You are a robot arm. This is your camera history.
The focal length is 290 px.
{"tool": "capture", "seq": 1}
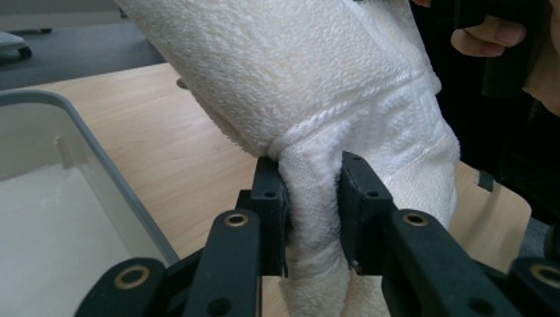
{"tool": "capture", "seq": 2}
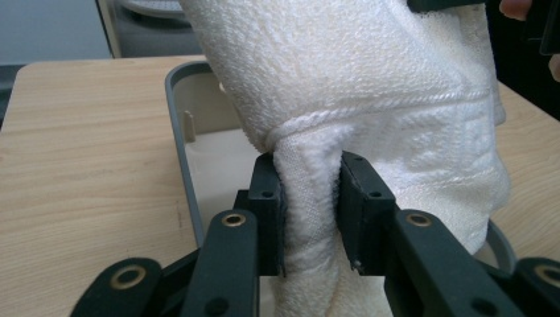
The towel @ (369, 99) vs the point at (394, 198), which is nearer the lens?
point at (394, 198)

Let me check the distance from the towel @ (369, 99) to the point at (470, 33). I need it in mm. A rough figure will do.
103

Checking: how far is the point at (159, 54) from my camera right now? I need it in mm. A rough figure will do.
1457

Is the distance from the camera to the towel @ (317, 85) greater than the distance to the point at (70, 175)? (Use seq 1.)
no

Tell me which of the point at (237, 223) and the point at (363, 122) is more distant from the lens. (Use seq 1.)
point at (363, 122)

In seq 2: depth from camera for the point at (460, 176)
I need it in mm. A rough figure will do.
134

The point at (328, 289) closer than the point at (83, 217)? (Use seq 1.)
yes

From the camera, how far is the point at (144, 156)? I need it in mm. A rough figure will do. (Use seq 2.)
299

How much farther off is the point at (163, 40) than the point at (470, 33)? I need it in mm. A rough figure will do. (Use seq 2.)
1403

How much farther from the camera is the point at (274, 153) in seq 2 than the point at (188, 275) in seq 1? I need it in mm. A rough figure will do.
27

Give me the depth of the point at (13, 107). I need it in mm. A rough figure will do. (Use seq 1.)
256

